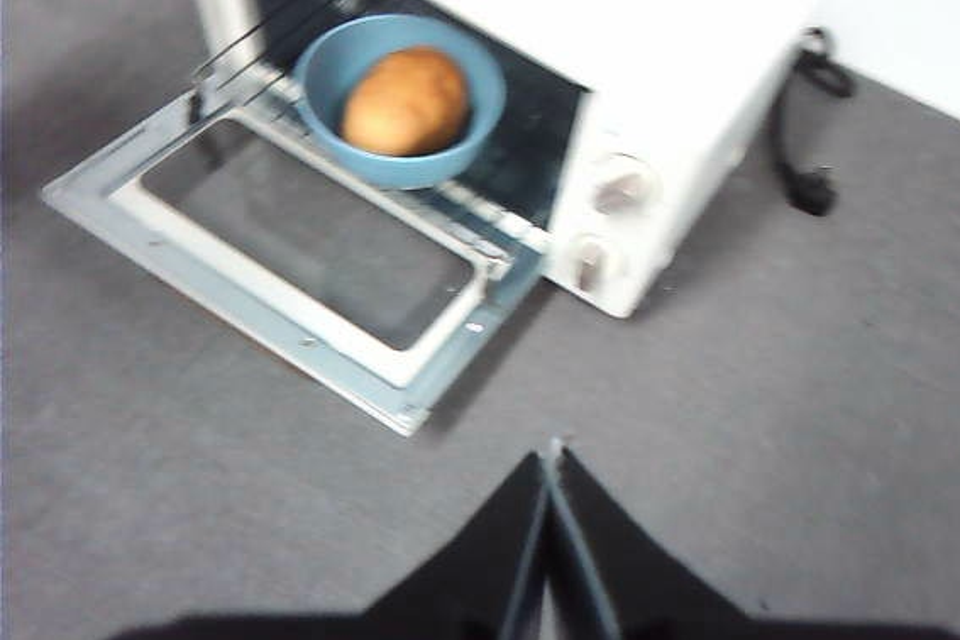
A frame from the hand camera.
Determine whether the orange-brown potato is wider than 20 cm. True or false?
false
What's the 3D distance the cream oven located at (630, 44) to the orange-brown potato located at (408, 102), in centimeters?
13.2 cm
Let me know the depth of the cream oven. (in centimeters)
40.5 cm
